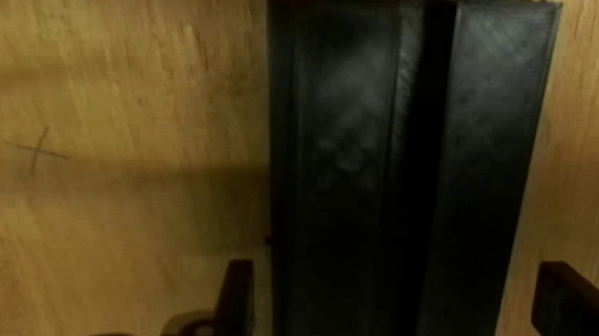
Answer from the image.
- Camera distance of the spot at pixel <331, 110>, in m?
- I'd estimate 0.133 m.
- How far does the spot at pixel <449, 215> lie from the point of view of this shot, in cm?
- About 14.3 cm from the camera.
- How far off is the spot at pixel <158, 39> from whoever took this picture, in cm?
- The camera is 16.6 cm from the spot at pixel <158, 39>.
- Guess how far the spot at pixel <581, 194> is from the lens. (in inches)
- Approximately 7.6 in.
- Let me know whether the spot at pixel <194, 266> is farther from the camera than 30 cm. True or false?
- false
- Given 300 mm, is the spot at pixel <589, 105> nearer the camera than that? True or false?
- true
